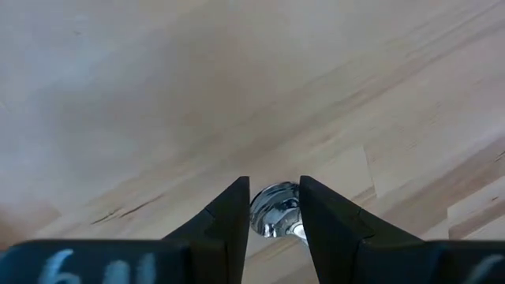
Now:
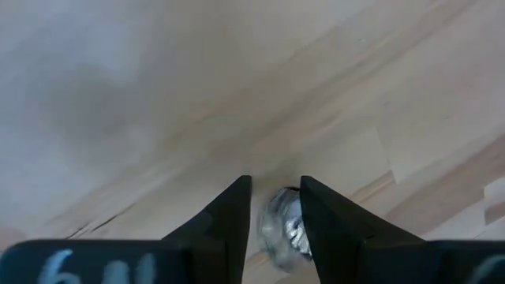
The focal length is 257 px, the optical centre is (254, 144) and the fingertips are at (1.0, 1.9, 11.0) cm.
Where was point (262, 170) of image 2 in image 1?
[265, 176]
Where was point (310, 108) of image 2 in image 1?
[310, 130]
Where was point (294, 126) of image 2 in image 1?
[296, 143]
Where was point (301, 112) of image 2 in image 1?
[302, 132]
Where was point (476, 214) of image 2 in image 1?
[441, 233]
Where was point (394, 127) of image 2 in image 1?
[376, 150]
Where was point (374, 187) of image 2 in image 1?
[359, 199]
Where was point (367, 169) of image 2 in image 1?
[354, 183]
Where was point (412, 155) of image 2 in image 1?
[390, 174]
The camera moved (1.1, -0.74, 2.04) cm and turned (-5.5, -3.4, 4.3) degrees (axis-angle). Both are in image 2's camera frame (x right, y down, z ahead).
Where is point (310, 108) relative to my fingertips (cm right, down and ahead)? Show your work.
In image 1: (310, 130)
Lens distortion: small
Corrected for the turn = (310, 130) rotated by (5.5, 3.4, -4.3) degrees = (325, 100)
Disparity in x = 325 − 310 = 15 px
Pixels from centre = 325 − 254 = 71 px
Depth = (focal length × move right − pixels from centre × move ahead) ÷ disparity = (257 × 1.1 − 71 × 2.04) ÷ 15 = (282.7 − 144.84) ÷ 15 = 137.86 ÷ 15 = 9.2 cm
Right of the camera = (x − centre x) × depth ÷ focal length = (310 − 254) × 9.2 ÷ 257 = 2.0 cm
Down from the camera = (y − centre y) × depth ÷ focal length = (108 − 144) × 9.2 ÷ 257 = -1.3 cm
Offset = (right, down, depth) − fingertips = (2.0, -1.3, 9.2) − (1.0, 1.9, 11.0) = (1.0, -3.2, -1.8) cm
Between the fingers? no
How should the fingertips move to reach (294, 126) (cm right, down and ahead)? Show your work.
In image 1: (296, 143)
Lens distortion: small
Corrected for the turn = (296, 143) rotated by (5.5, 3.4, -4.3) degrees = (311, 114)
Disparity in x = 311 − 294 = 17 px
Pixels from centre = 311 − 254 = 57 px
Depth = (focal length × move right − pixels from centre × move ahead) ÷ disparity = (257 × 1.1 − 57 × 2.04) ÷ 17 = (282.7 − 116.28) ÷ 17 = 166.42 ÷ 17 = 9.8 cm
Right of the camera = (x − centre x) × depth ÷ focal length = (294 − 254) × 9.8 ÷ 257 = 1.5 cm
Down from the camera = (y − centre y) × depth ÷ focal length = (126 − 144) × 9.8 ÷ 257 = -0.7 cm
Offset = (right, down, depth) − fingertips = (1.5, -0.7, 9.8) − (1.0, 1.9, 11.0) = (0.5, -2.6, -1.2) cm
Between the fingers? no
